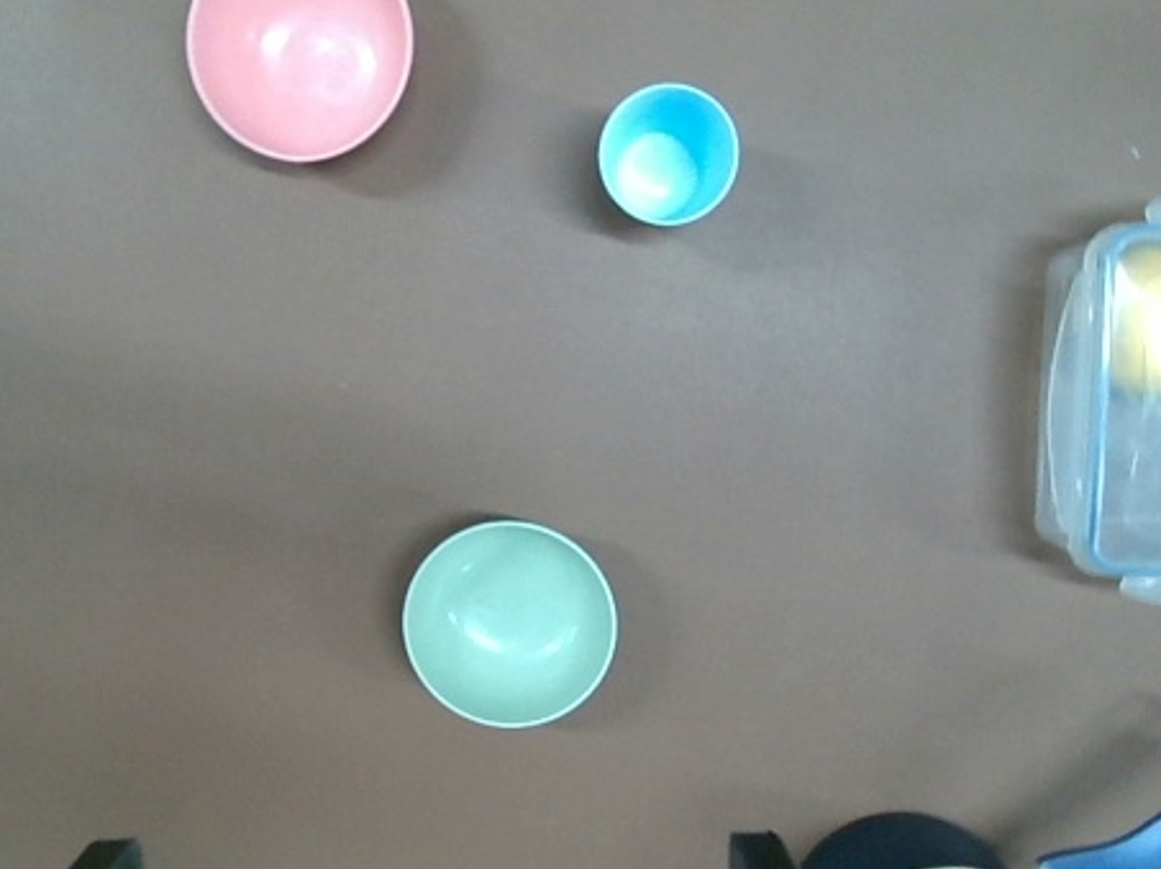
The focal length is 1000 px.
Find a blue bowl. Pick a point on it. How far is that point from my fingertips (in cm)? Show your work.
Where the fingertips would meet: pixel (440, 847), depth ~ 16.4 cm
Blue bowl: pixel (667, 155), depth ~ 62.1 cm
Forward = object depth - fingertip depth = 62.1 - 16.4 = 45.7 cm
Right of the fingertips ~ 11.2 cm
Down from the fingertips ~ -26.7 cm
Straight-line distance = sqrt(forward**2 + right**2 + down**2) = sqrt(45.7**2 + 11.2**2 + (-26.7)**2) = 54.1 cm
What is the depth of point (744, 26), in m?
0.610
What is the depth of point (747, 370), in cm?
64.3
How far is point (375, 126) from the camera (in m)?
0.605
